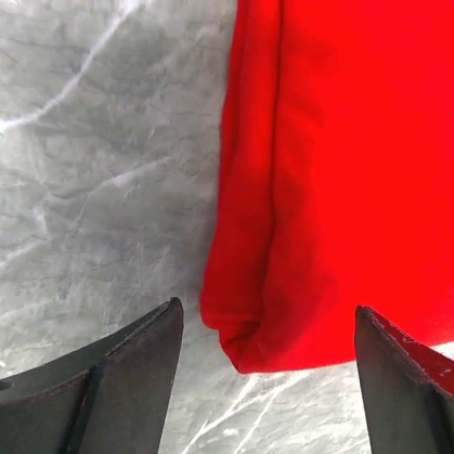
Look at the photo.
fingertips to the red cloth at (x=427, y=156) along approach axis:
6 cm
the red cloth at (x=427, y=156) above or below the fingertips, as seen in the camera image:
above
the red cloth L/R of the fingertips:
right
